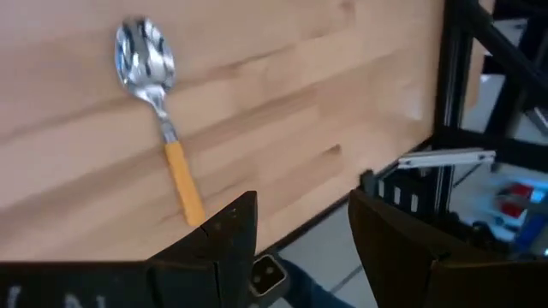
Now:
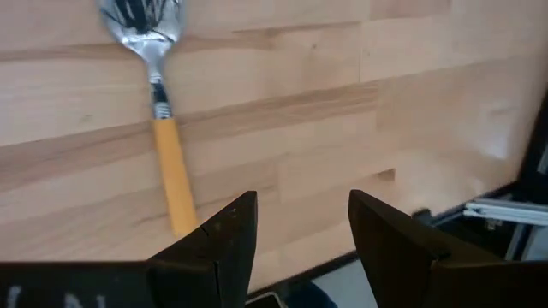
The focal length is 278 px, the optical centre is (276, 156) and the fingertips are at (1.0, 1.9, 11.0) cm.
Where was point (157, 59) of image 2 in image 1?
[160, 101]
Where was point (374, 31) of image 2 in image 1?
[306, 49]
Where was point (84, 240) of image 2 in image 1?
[123, 242]
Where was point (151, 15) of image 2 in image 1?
[151, 72]
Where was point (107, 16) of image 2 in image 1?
[121, 79]
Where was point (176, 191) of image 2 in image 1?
[187, 192]
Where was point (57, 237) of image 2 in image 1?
[105, 242]
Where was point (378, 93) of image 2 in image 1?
[316, 92]
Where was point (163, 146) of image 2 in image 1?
[173, 162]
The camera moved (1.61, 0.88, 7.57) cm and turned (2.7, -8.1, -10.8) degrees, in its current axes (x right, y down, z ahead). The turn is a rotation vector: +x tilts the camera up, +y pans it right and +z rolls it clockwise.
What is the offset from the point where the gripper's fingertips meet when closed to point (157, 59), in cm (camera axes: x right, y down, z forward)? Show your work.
Same point in image 1: (160, 101)
Lens distortion: small
With the camera's turn undone = (160, 101) rotated by (-2.7, 8.1, 10.8) degrees = (215, 101)
Parallax in x = 215 - 157 = 58 px
Pixels from centre = 215 - 276 = -61 px
Depth = (focal length * move right - pixels from centre * move ahead) / parallax = (278 * 1.61 - (-61) * 7.57) / 58 = (447.58 - (-461.77)) / 58 = 909.35 / 58 = 15.7 cm
Right of the camera = (x - centre x) * depth / focal length = (157 - 276) * 15.7 / 278 = -6.7 cm
Down from the camera = (y - centre y) * depth / focal length = (59 - 156) * 15.7 / 278 = -5.5 cm
From the fingertips = (right, down, depth) - fingertips = (-6.7, -5.5, 15.7) - (1.0, 1.9, 11.0) = (-7.7, -7.4, 4.7) cm
Is that point where the fingertips would close? no
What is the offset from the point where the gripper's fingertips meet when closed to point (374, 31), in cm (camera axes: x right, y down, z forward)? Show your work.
Same point in image 1: (306, 49)
Lens distortion: small
With the camera's turn undone = (306, 49) rotated by (-2.7, 8.1, 10.8) degrees = (364, 72)
Parallax in y = 72 - 31 = 41 px
Pixels from centre = 72 - 156 = -84 px
Depth = (focal length * move down - pixels from centre * move ahead) / parallax = (278 * 0.88 - (-84) * 7.57) / 41 = (244.64 - (-635.88)) / 41 = 880.52 / 41 = 21.5 cm
Right of the camera ≈ 7.7 cm
Down from the camera ≈ -9.8 cm
From the fingertips = (right, down, depth) - fingertips = (7.7, -9.8, 21.5) - (1.0, 1.9, 11.0) = (6.7, -11.7, 10.5) cm
Is that point where the fingertips would close? no
